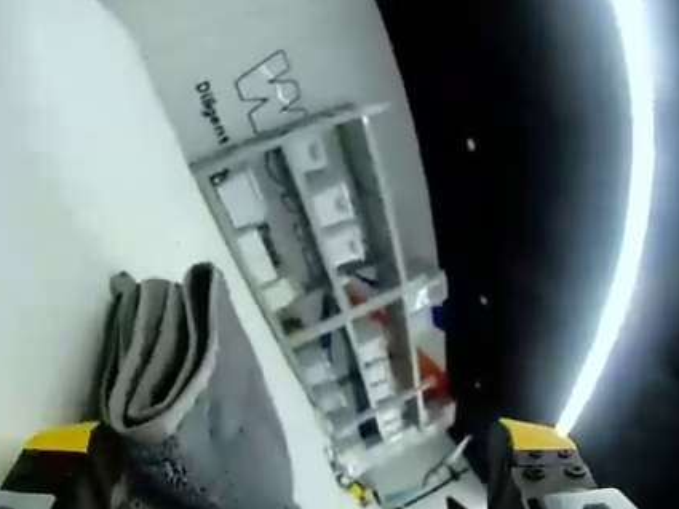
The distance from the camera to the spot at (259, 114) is 2.82 m.
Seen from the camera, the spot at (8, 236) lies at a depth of 0.10 m.
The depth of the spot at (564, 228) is 2.57 m.
